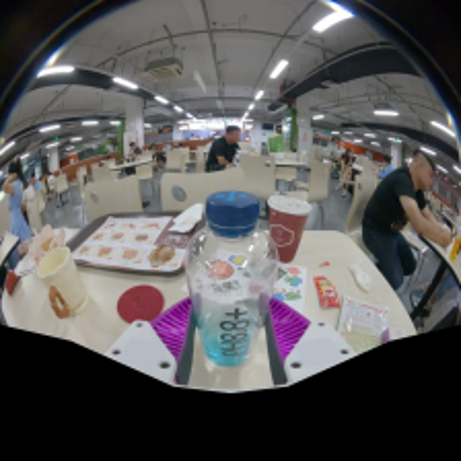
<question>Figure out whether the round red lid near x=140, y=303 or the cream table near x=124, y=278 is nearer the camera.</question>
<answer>The round red lid</answer>
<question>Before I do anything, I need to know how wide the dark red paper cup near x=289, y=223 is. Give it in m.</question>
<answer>0.065m</answer>
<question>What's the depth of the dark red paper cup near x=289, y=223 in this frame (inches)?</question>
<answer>12.8in</answer>
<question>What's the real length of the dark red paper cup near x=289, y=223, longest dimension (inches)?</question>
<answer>5.5in</answer>
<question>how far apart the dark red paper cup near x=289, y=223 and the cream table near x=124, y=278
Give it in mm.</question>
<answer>346mm</answer>
